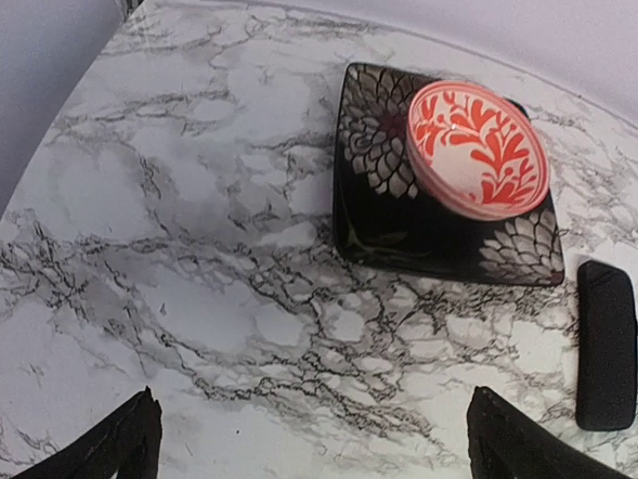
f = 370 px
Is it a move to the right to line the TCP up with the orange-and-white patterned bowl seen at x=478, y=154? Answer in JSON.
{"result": true}
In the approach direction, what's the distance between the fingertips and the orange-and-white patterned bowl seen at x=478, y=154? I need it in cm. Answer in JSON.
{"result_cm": 21.2}
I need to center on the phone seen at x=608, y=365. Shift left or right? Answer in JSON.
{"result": "right"}
